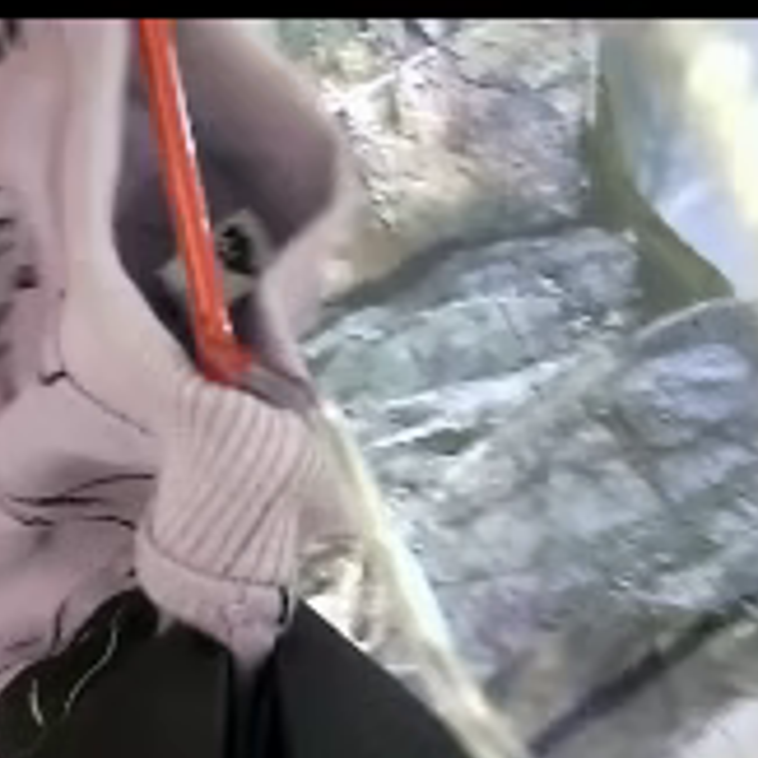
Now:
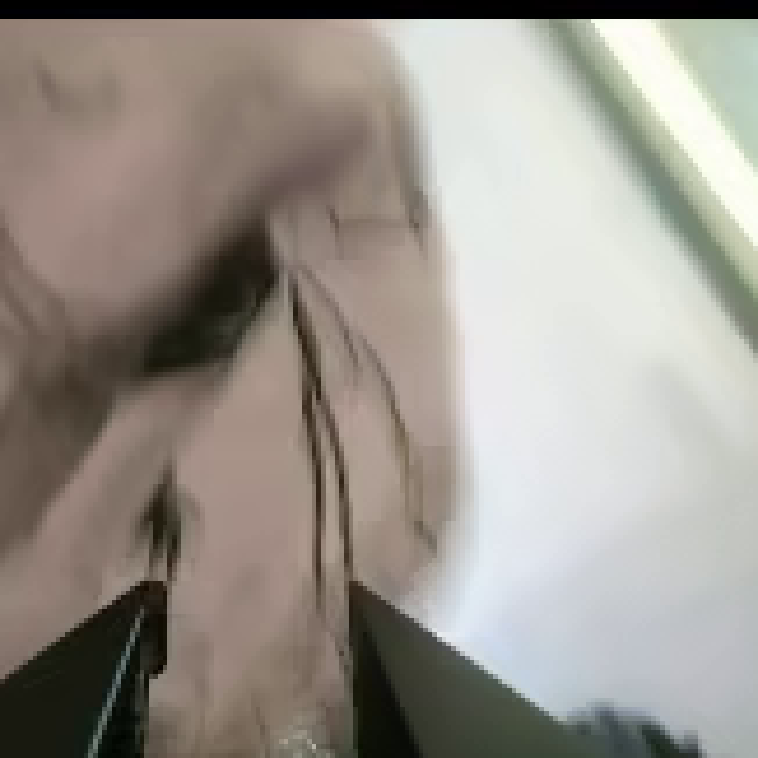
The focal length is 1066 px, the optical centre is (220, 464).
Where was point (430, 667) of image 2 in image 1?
on the gripper
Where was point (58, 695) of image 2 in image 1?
on the gripper
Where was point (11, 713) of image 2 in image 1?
on the gripper
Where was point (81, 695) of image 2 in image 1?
on the gripper
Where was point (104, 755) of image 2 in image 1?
on the gripper
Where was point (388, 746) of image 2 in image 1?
on the gripper
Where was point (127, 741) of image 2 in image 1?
on the gripper
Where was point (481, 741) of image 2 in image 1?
on the gripper
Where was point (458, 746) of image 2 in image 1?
on the gripper
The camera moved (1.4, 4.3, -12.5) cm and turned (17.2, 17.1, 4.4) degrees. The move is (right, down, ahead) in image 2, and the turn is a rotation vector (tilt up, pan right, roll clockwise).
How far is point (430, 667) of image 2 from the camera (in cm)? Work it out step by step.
Same point in image 1: it moves with the camera, so can't triangulate
Estimated depth ≈ 13.1 cm
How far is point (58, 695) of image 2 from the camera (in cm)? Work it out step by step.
Same point in image 1: it moves with the camera, so can't triangulate
Estimated depth ≈ 12.2 cm
